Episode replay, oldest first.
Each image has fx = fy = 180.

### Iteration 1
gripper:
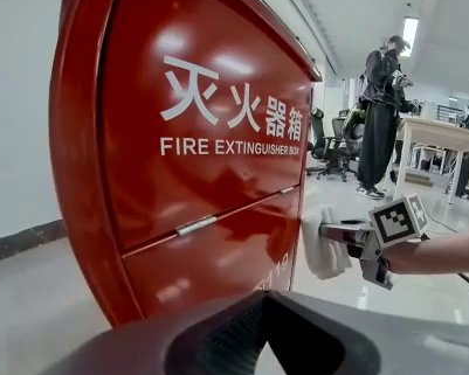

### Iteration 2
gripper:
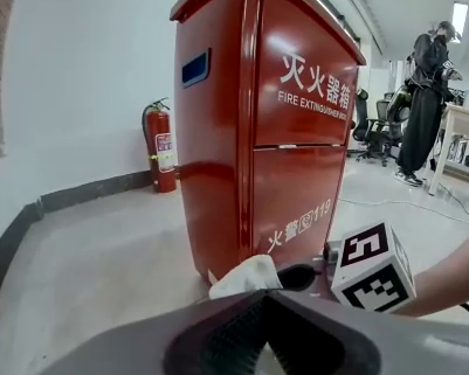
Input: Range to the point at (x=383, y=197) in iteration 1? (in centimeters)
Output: 146
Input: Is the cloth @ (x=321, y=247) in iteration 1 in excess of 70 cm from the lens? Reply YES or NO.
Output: NO
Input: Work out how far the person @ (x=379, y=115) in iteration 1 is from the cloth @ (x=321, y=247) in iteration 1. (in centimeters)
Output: 162
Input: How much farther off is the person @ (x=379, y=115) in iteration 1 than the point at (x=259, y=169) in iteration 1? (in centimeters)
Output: 102
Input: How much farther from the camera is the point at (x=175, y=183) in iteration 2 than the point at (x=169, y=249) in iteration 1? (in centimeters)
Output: 85
